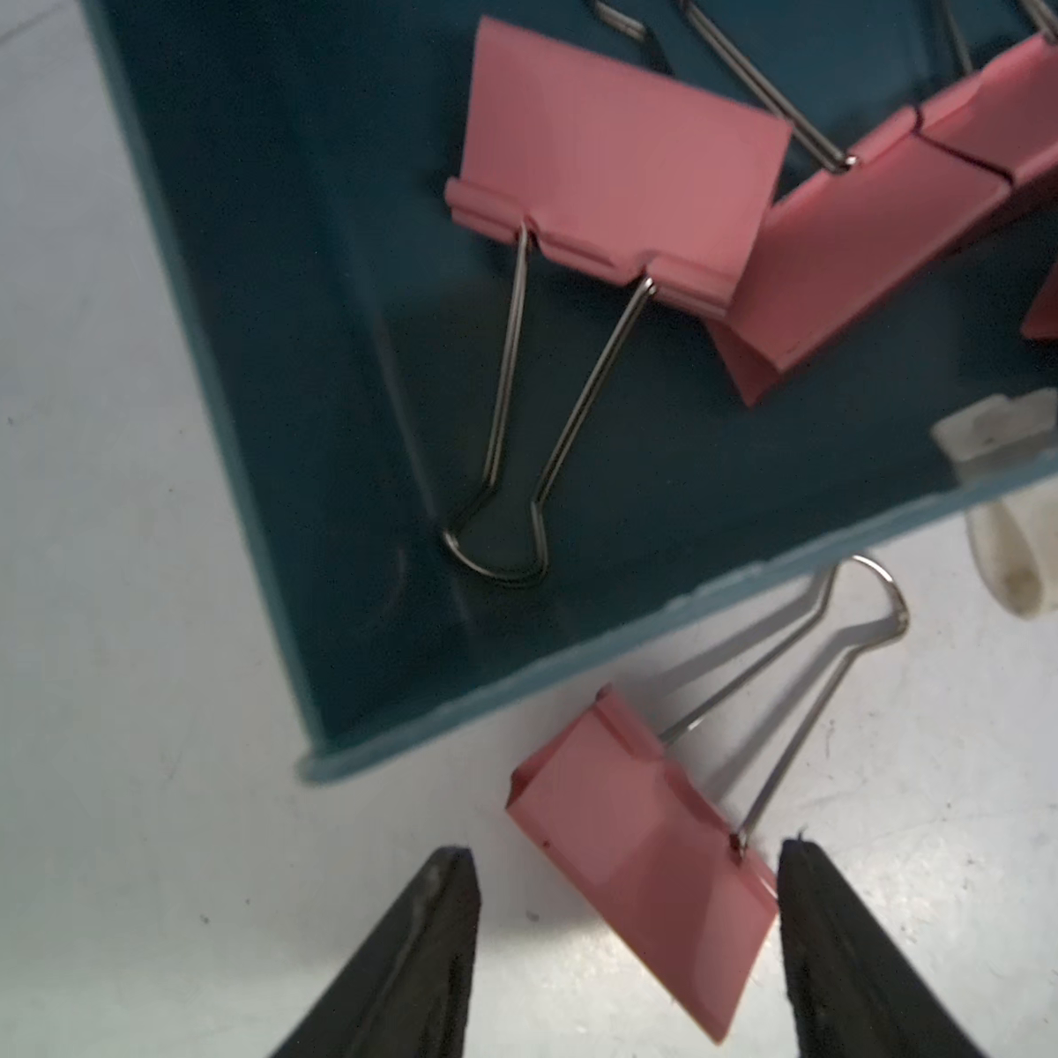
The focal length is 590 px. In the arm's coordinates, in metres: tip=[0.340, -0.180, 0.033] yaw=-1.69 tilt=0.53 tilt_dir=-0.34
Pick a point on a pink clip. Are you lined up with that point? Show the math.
Pink clip: pixel (614, 824)
Going straight down, the gripper lands at: (609, 868)
Gap right in the picture ≈ 0.001 m
Gap up in the picture ≈ 0.006 m
Picture right, in the arm's axes = (cos(yaw), sin(yaw)) = (cos(-1.69), sin(-1.69)) = (-0.119, -0.993)
Picture up, in the arm's axes = (-sin(yaw), cos(yaw)) = (0.993, -0.119)
Move = gap right × picture right + gap up × picture up = 0.001 × (-0.119, -0.993) + 0.006 × (0.993, -0.119) = (0.006, -0.002) m
New position = tip + move = (0.340, -0.180) + (0.006, -0.002) = (0.346, -0.182) m
Distance to move = √(0.006² + (-0.002)²) = 0.006 m
Lined up (within 0.02 m)? 0.006 < 0.02, so yes
